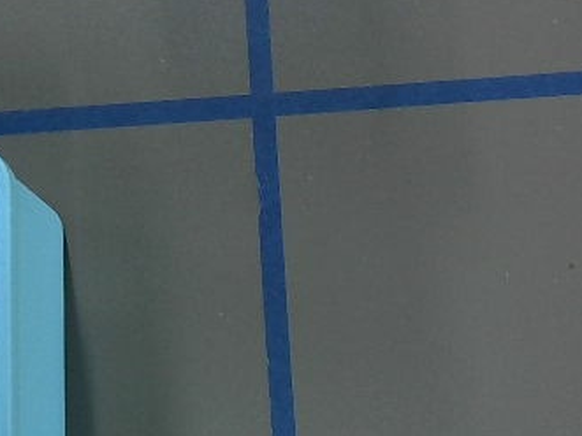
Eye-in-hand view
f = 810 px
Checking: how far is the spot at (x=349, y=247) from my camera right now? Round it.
0.36 meters

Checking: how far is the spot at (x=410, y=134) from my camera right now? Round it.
0.36 meters

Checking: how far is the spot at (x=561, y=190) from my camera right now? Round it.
0.36 meters

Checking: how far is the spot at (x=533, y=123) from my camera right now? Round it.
0.36 meters

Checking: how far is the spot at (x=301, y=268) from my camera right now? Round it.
0.35 meters

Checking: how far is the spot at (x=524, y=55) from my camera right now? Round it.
0.36 meters

